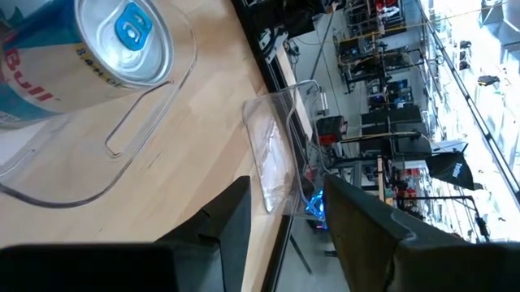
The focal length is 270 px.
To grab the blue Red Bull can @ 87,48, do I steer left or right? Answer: left
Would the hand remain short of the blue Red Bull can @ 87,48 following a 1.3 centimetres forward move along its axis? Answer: yes
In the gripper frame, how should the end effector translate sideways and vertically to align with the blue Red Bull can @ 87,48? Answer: left by 8.4 centimetres, up by 5.6 centimetres
